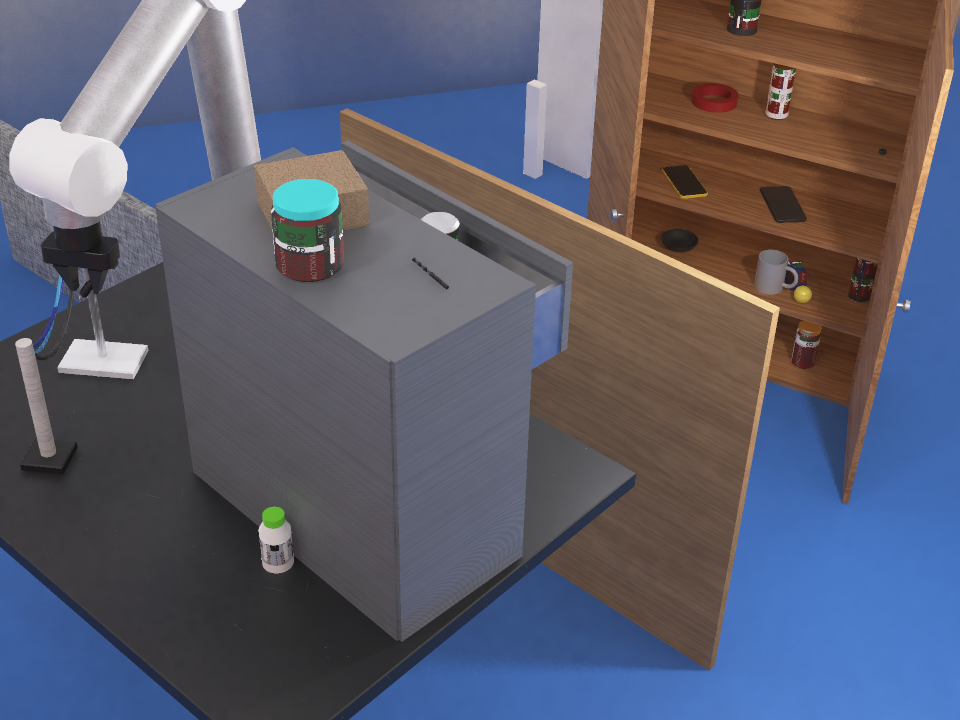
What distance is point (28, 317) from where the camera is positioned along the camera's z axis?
3.660 meters

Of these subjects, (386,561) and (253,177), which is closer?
(386,561)

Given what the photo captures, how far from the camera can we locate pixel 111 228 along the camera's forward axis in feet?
11.136

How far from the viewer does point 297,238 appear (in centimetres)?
162.7

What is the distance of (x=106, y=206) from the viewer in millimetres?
1806

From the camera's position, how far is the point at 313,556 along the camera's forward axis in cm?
190.3

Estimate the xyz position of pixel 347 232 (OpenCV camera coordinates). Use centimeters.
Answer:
(-16.9, -16.3, 176.3)

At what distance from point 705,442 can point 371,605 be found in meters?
0.846

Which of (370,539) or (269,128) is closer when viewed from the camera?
(370,539)

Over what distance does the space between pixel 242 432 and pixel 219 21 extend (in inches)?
22.27

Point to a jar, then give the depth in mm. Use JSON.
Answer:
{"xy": [307, 230], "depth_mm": 1620}

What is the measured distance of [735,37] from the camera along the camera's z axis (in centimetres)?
309.6

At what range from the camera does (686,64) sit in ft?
11.054

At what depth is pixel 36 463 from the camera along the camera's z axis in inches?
81.57

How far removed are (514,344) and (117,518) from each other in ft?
2.266

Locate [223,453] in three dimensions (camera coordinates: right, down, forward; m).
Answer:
(-0.368, 0.134, 1.976)

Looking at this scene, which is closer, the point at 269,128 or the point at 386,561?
the point at 386,561

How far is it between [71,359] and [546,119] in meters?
2.330
